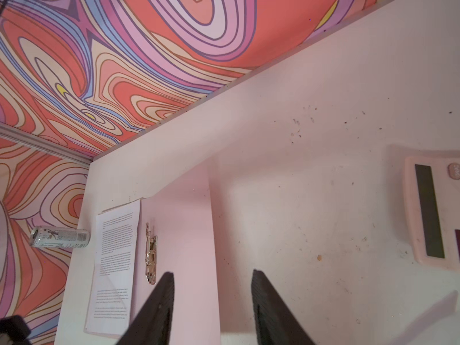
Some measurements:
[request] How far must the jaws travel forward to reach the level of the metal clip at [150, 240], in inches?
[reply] 12.0 inches.
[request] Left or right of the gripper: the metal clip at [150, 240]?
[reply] Left.
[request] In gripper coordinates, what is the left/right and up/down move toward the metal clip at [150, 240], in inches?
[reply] 5.7 inches to the left / 10.9 inches down.
